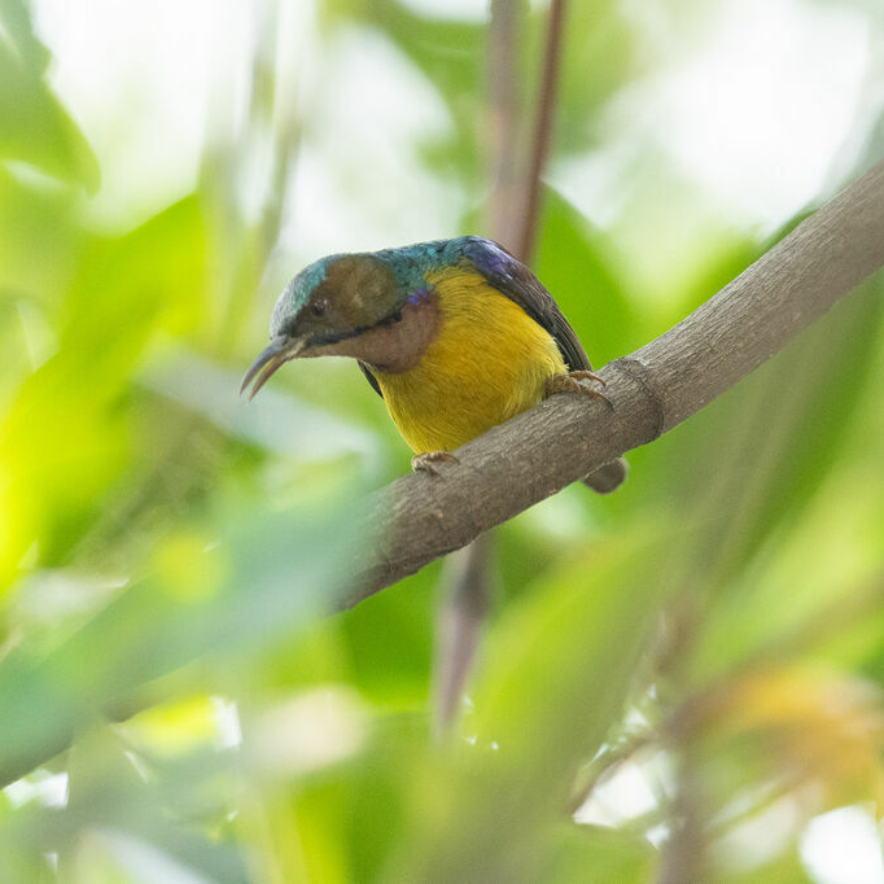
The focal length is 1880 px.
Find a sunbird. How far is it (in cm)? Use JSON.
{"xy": [437, 340], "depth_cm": 40.3}
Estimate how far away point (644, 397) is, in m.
0.31
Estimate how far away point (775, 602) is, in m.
0.34
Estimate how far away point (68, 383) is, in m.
0.28
